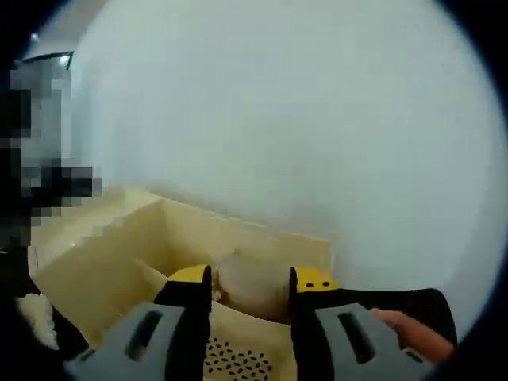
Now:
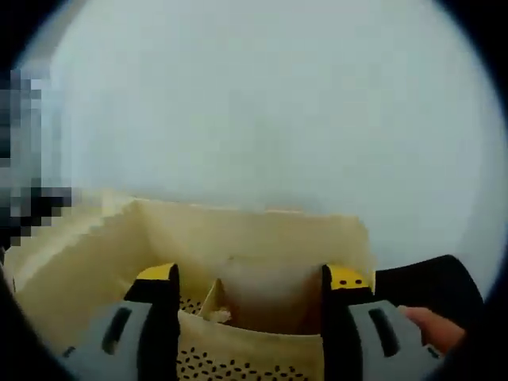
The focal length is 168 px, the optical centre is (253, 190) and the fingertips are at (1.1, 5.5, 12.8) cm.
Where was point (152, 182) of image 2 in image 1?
[168, 179]
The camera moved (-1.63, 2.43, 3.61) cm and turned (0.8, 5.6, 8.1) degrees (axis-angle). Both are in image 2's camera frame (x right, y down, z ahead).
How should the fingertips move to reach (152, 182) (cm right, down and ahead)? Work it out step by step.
Same point in image 1: (168, 179)
Lens distortion: too large to triangulate
Estimated depth ≈ 23.1 cm
Right of the camera ≈ -16.1 cm
Down from the camera ≈ -1.4 cm
Offset = (right, down, depth) − fingertips = (-16.1, -1.4, 23.1) − (1.1, 5.5, 12.8) = (-17.2, -6.9, 10.3) cm
Would closing now pinch that exact spot? no
